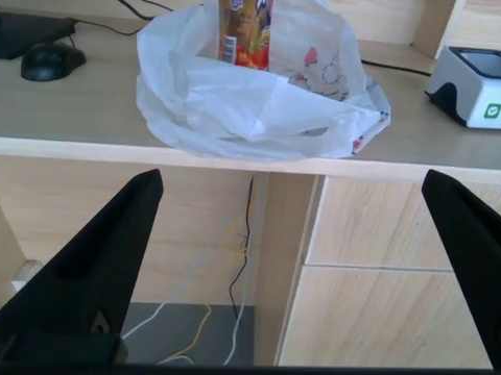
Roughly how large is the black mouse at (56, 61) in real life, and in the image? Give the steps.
Physical size ≈ 7.7 cm
Endpoints: (22, 61), (85, 61)
Size in pixels = 85 - 22 = 63 px
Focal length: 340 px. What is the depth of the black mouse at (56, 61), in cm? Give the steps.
Depth = focal length * physical size / size in pixels = 340 * 7.7 / 63 = 41.6 cm
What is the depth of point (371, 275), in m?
0.438
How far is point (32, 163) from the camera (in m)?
0.889
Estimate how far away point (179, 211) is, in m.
0.981
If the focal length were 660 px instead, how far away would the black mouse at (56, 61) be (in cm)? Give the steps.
Depth = focal length * physical size / size in pixels = 660 * 7.7 / 63 = 80.7 cm
